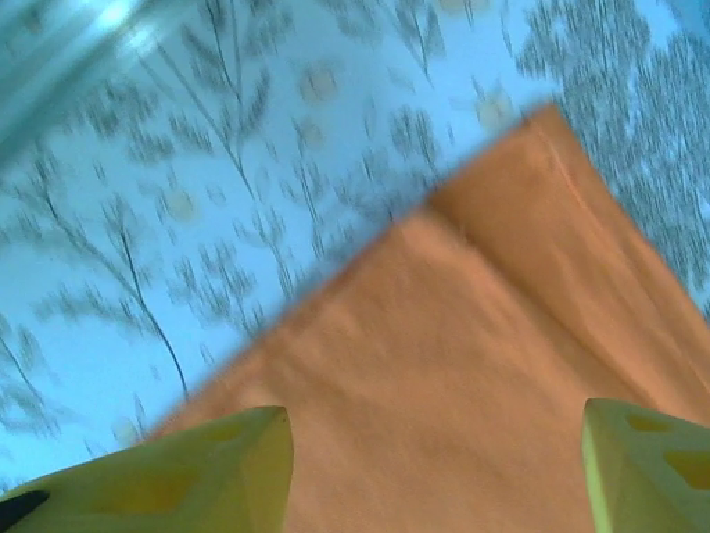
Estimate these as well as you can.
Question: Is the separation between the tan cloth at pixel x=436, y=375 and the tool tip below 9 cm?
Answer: No.

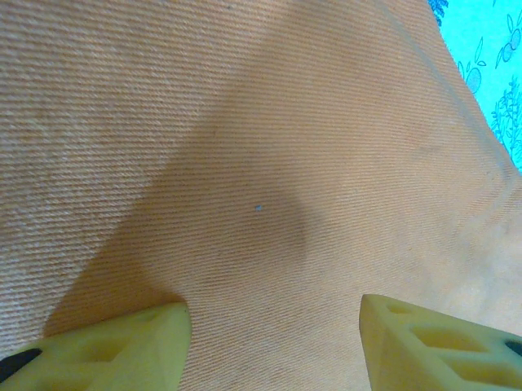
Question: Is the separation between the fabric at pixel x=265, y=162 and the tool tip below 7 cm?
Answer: Yes.

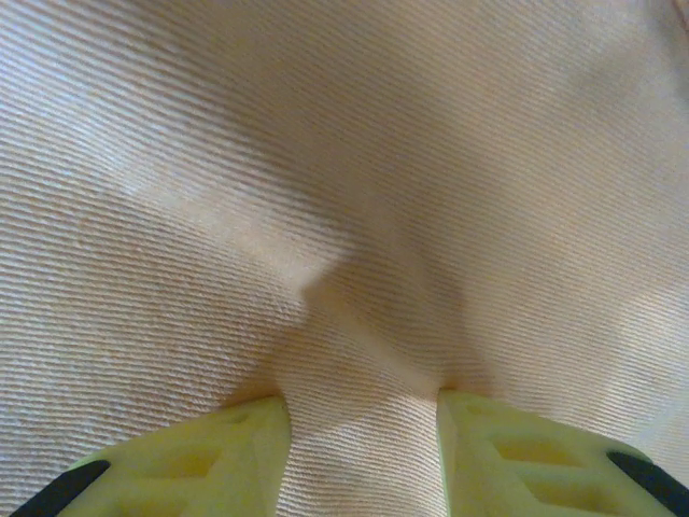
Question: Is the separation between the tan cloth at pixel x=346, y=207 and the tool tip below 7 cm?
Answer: Yes.

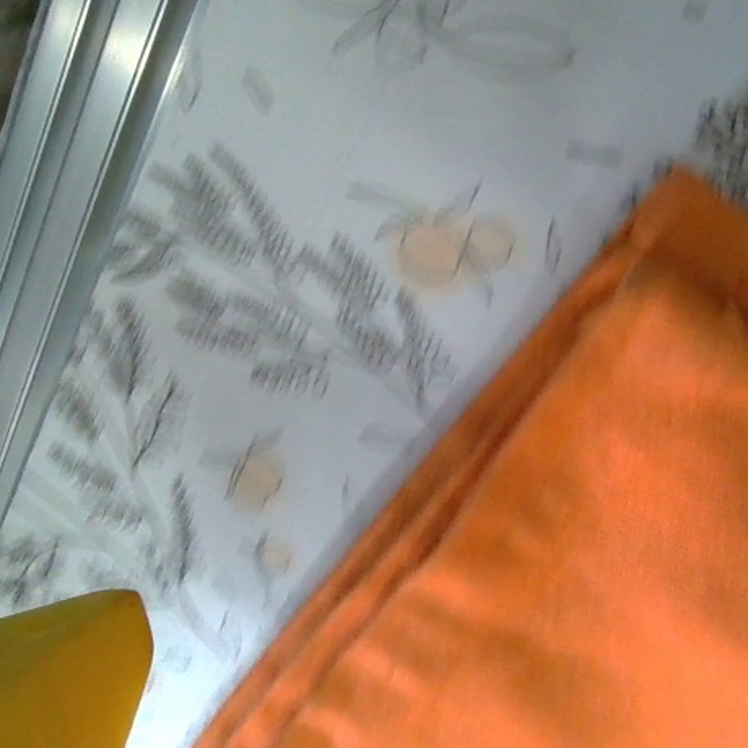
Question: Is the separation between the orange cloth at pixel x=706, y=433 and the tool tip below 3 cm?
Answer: No.

